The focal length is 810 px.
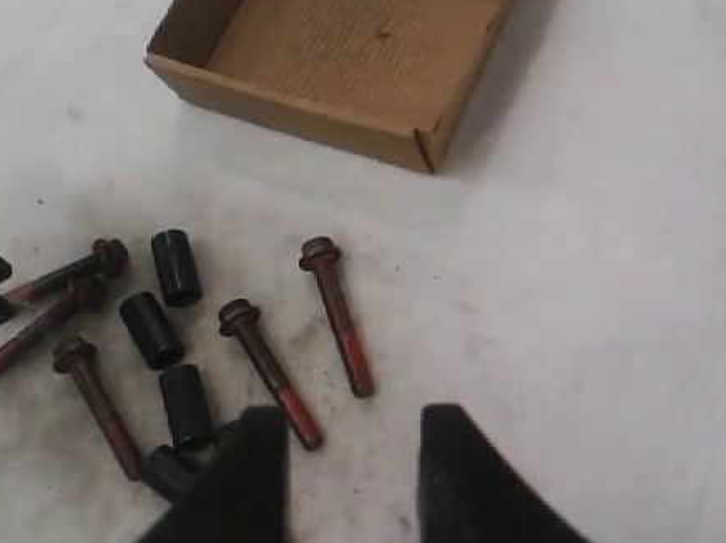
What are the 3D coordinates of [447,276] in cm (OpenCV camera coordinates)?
(3.8, 0.2, 36.4)

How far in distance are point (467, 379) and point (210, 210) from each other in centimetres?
15.5

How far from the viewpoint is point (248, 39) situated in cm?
44.0

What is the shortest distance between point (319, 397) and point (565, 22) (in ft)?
0.71

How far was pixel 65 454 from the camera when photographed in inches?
14.85

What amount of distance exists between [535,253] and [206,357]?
0.514ft

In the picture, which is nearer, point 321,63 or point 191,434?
point 191,434

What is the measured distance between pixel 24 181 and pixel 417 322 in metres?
0.23

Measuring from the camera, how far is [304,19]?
0.44 meters

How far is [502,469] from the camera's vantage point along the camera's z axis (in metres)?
0.10

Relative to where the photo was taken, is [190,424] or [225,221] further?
[225,221]

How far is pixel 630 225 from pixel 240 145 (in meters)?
0.20

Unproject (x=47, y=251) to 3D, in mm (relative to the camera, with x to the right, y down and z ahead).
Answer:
(-163, -10, 421)

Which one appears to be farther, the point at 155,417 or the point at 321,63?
the point at 321,63

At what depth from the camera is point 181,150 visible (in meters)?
0.42

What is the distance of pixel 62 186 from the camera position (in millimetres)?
435

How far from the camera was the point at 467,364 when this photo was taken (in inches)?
13.66

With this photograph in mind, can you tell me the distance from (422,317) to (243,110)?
14.2 centimetres

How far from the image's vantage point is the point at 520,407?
336 millimetres

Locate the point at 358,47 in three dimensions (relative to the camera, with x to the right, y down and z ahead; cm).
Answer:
(-0.3, -11.7, 42.1)

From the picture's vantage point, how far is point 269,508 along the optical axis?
0.10 meters
